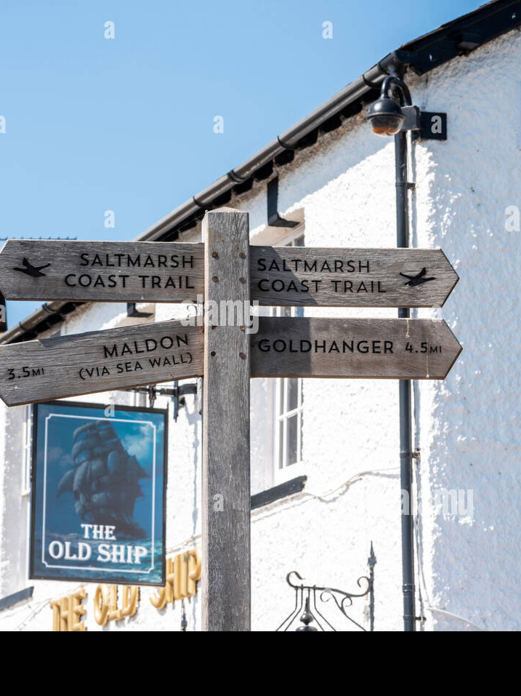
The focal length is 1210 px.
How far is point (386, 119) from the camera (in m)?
7.234
